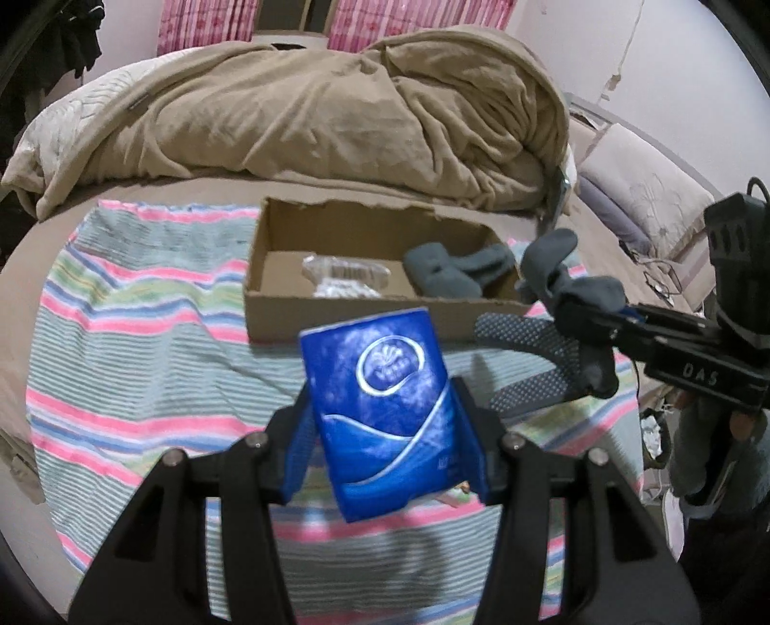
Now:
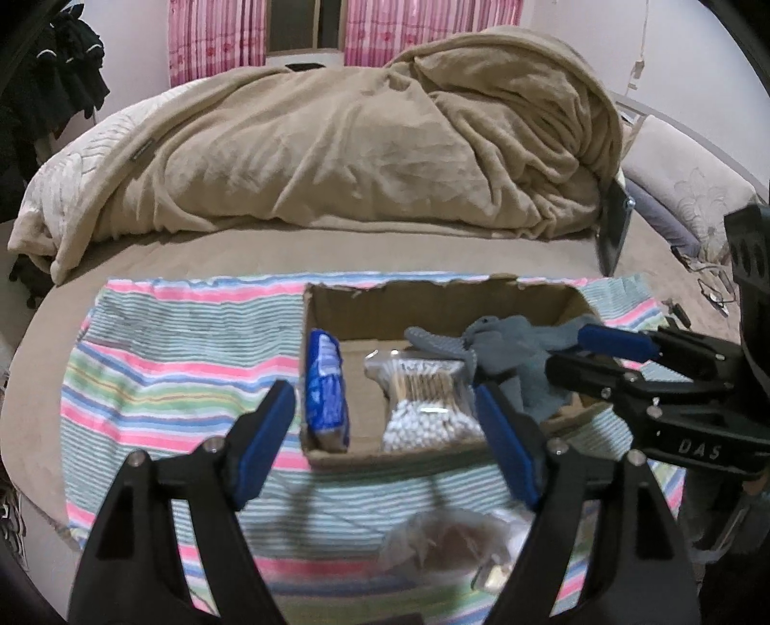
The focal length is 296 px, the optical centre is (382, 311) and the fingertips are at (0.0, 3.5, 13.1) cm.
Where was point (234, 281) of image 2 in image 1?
[205, 208]
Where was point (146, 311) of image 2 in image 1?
[128, 225]
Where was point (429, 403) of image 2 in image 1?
[347, 281]
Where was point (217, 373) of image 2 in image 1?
[182, 276]
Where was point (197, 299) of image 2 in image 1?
[172, 219]
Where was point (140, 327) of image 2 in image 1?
[121, 238]
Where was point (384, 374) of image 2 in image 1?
[317, 269]
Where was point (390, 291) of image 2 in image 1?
[328, 208]
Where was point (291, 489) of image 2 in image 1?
[230, 355]
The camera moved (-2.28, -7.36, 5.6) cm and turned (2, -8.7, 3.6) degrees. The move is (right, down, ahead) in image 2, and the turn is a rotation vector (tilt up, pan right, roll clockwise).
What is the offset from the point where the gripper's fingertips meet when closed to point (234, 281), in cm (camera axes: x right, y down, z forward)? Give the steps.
Same point in image 1: (205, 208)
Lens distortion: too large to triangulate
Depth by eye ≈ 28.2 cm
Right of the camera ≈ -15.6 cm
Down from the camera ≈ -3.1 cm
From the fingertips = (right, down, depth) − fingertips = (-15.6, -3.1, 28.2) − (0.0, 3.5, 13.1) = (-15.6, -6.6, 15.1) cm
Between the fingers? no
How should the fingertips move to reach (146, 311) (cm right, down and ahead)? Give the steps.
Same point in image 1: (128, 225)
Lens distortion: too large to triangulate
Depth by eye ≈ 23.2 cm
Right of the camera ≈ -24.3 cm
Down from the camera ≈ 0.0 cm
From the fingertips = (right, down, depth) − fingertips = (-24.3, 0.0, 23.2) − (0.0, 3.5, 13.1) = (-24.3, -3.5, 10.1) cm
Between the fingers? no
